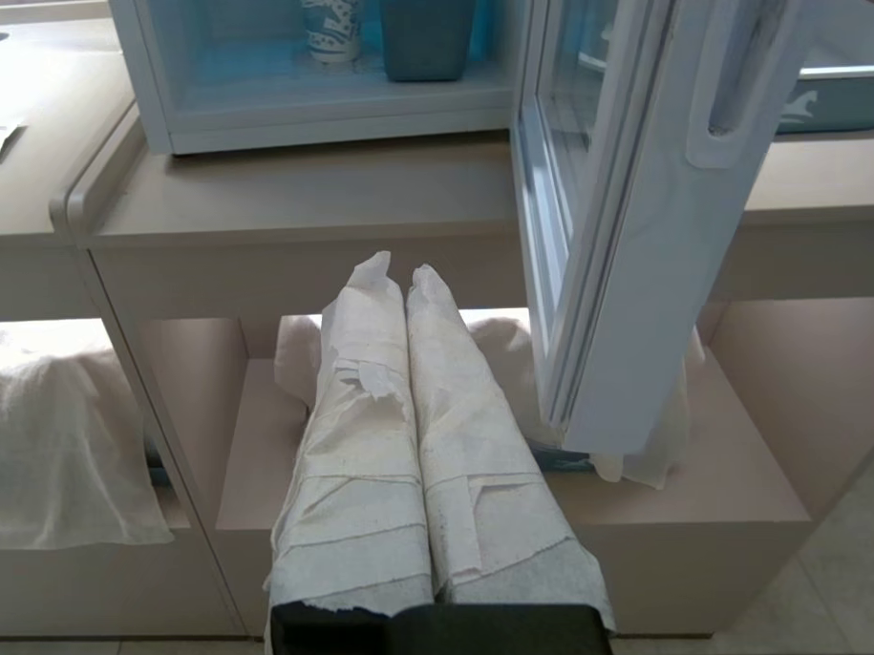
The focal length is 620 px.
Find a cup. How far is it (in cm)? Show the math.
Pixel: (327, 30)
Edges: (306, 31), (359, 31)
Apparent size = 359 - 306 = 53 px
Physical size ≈ 5.4 cm
Depth = focal length × physical size / apparent size = 620 × 5.4 / 53 = 63.2 cm
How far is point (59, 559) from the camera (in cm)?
94.4
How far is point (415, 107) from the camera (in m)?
0.587
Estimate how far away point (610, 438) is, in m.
0.306
